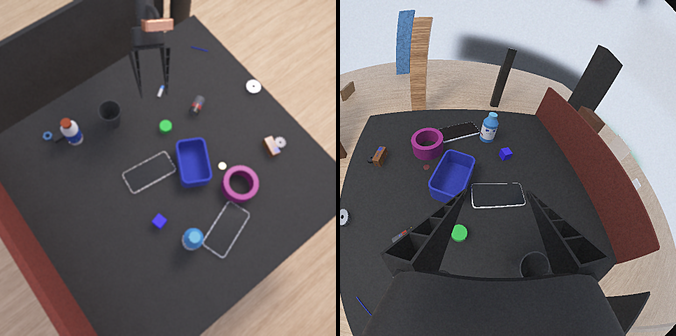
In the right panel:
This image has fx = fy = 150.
What's the 3D distance the bottle at (x=489, y=128) to the cup at (x=530, y=265)? No need to be exact. Spell it out.
forty-four centimetres
What's the 3D distance the coin at (x=426, y=166) to the phone at (x=497, y=195)? No need to be exact. Spell it out.
twenty-three centimetres
What's the 3D distance the cube at (x=505, y=154) to the cylinder at (x=459, y=233)? No need to be exact. Spell it out.
twenty-nine centimetres
What's the 3D distance the bin at (x=451, y=175) to point (x=554, y=167)? No need to be exact. Spell it out.
forty centimetres
What's the 3D distance point (x=570, y=139) to point (x=612, y=71)? No need to be exact. Spell it out.
one hundred seventy-six centimetres
What's the 3D distance point (x=581, y=110) to point (x=480, y=222)? No need to be exact. Spell it out.
one hundred forty-eight centimetres
